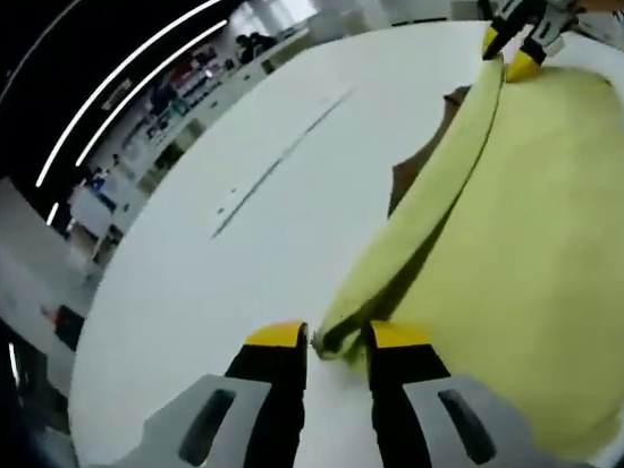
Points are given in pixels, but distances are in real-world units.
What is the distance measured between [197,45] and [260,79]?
4.314 meters

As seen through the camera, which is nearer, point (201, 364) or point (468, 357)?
point (468, 357)

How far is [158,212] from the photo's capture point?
500mm

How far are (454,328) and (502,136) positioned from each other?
152 millimetres

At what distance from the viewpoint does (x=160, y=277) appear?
0.308 m

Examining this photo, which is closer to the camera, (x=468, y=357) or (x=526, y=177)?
(x=468, y=357)

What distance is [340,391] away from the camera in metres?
0.114

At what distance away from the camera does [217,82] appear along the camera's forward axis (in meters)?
4.227

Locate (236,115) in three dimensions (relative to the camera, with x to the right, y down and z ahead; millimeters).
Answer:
(-223, -334, 605)

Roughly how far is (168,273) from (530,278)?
38.3cm

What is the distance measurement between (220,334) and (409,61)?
0.445m

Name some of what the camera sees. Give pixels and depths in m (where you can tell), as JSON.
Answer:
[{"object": "white counter", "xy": [245, 238], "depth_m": 0.237}, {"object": "yellow-green garment", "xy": [551, 249]}]

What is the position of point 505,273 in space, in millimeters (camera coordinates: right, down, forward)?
(99, 23, 94)

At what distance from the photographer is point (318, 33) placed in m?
1.637

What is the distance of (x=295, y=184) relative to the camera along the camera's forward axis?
0.799 feet

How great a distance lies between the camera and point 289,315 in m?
0.160

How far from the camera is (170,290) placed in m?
0.269

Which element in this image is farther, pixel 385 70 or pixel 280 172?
pixel 385 70
